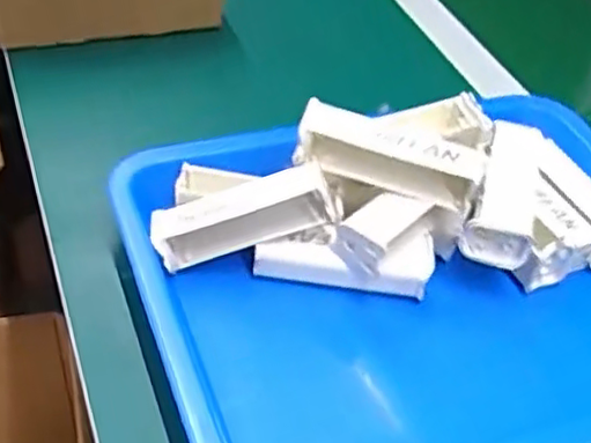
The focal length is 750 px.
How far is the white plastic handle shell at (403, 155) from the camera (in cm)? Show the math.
Edge pixels: (297, 129), (481, 183)
Physical size ≈ 10.6 cm
Size in pixels = √((481 − 297)² + (183 − 129)²) = 192 px
Distance = focal length × physical size / size in pixels = 750 × 10.6 / 192 = 41.4 cm
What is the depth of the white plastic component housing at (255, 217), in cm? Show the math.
Edge pixels: (151, 243), (329, 189)
Physical size ≈ 10.5 cm
Size in pixels = √((329 − 151)² + (243 − 189)²) = 186 px
Distance = focal length × physical size / size in pixels = 750 × 10.5 / 186 = 42.3 cm
